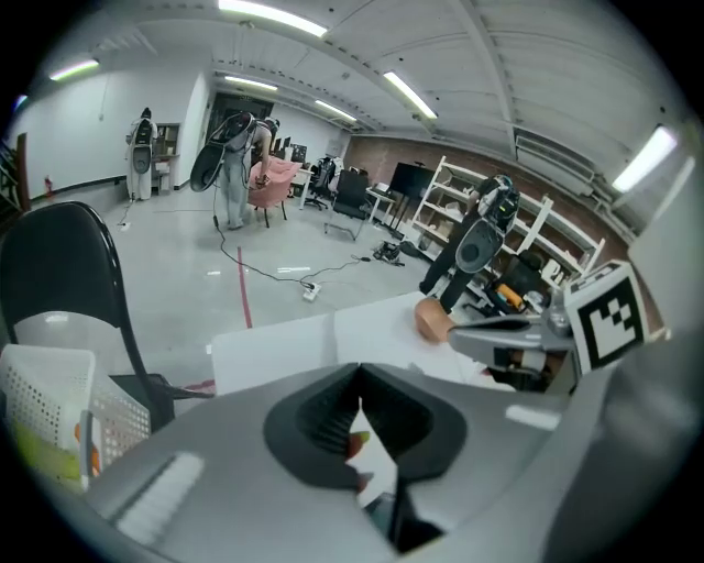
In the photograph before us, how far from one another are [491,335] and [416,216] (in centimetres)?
343.9

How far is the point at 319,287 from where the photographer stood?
1301mm

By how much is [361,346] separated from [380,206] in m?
4.60

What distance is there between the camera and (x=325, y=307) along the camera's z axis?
1.20m

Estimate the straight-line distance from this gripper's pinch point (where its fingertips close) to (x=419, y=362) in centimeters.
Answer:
52.1

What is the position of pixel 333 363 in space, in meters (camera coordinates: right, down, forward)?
(-0.065, 0.224, 0.423)

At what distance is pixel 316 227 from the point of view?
8.113ft

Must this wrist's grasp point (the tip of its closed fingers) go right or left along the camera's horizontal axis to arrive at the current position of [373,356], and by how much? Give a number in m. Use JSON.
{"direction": "right", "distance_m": 0.041}

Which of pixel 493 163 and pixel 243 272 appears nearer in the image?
pixel 243 272

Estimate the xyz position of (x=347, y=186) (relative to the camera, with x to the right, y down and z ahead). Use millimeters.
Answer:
(-163, -1473, 2350)

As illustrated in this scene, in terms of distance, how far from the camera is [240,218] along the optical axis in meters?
1.55

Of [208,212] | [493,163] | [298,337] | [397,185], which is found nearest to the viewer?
[298,337]

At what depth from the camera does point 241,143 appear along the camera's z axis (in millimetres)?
1021

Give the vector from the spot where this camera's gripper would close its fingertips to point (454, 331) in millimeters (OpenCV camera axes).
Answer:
(104, 4, 61)

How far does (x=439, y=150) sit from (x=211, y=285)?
482.1 cm

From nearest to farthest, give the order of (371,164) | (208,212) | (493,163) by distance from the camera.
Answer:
(208,212)
(493,163)
(371,164)

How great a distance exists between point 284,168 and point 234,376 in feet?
8.45

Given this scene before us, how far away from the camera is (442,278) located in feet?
8.70

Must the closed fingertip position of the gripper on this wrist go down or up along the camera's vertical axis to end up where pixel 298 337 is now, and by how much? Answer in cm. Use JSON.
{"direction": "down", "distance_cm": 10.7}

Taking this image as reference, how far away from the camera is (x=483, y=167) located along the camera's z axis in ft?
8.09

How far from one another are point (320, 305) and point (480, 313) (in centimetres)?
227.7

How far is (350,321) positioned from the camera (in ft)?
1.88

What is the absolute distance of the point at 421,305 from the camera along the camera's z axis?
28.04 inches

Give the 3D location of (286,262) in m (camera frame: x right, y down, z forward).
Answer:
(-0.661, -0.180, 1.467)

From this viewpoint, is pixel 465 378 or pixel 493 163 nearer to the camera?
pixel 465 378

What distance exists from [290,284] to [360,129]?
6168 millimetres

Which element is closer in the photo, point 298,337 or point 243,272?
point 298,337
